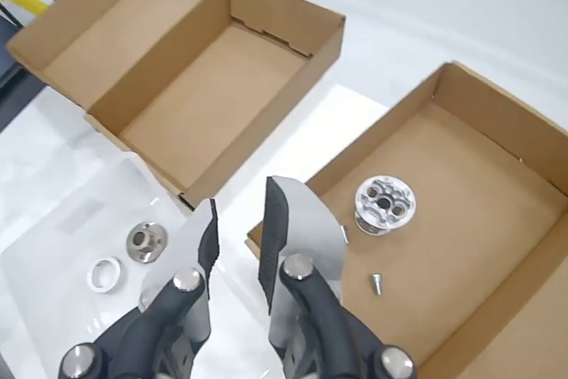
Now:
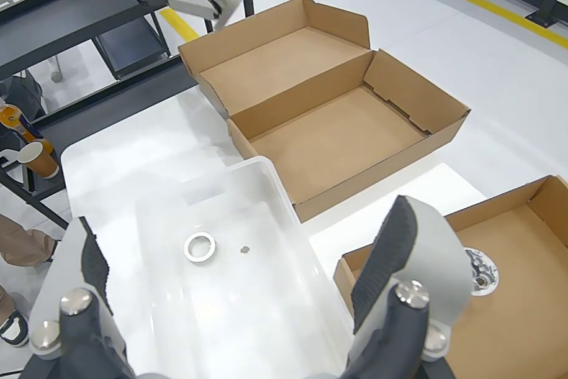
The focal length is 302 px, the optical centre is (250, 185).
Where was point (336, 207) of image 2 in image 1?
[238, 173]
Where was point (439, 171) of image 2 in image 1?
[334, 96]
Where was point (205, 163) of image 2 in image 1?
[84, 175]
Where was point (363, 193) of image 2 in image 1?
[263, 147]
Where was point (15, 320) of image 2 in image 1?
out of view
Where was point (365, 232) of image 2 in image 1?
hidden
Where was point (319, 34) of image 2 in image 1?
out of view
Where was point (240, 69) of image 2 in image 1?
[89, 48]
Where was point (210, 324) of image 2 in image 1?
hidden
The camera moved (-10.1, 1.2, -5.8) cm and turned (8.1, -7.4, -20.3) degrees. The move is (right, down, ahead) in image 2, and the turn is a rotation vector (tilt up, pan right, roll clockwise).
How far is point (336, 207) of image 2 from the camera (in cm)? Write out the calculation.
Same point in image 1: (238, 173)
Lens distortion: small
Without the rotation = (238, 173) rotated by (-8.1, 7.4, 20.3) degrees = (274, 218)
Disparity in x = 274 − 336 = -62 px
Pixels from centre = 274 − 250 = 24 px
Depth = (focal length × move right − pixels from centre × move ahead) ÷ disparity = (302 × (-10.1) − 24 × (-5.8)) ÷ (-62) = (-3050.2 − (-139.2)) ÷ (-62) = -2911 ÷ (-62) = 47.0 cm
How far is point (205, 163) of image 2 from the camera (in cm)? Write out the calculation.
Same point in image 1: (84, 175)
Lens distortion: small
Without the rotation = (84, 175) rotated by (-8.1, 7.4, 20.3) degrees = (137, 169)
Disparity in x = 137 − 205 = -68 px
Pixels from centre = 137 − 250 = -113 px
Depth = (focal length × move right − pixels from centre × move ahead) ÷ disparity = (302 × (-10.1) − (-113) × (-5.8)) ÷ (-68) = (-3050.2 − 655.4) ÷ (-68) = -3705.6 ÷ (-68) = 54.5 cm
